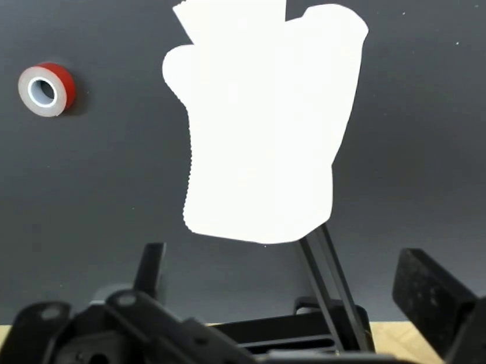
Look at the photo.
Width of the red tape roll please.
I'd say 2 in.
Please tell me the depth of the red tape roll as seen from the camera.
That's 17 in.
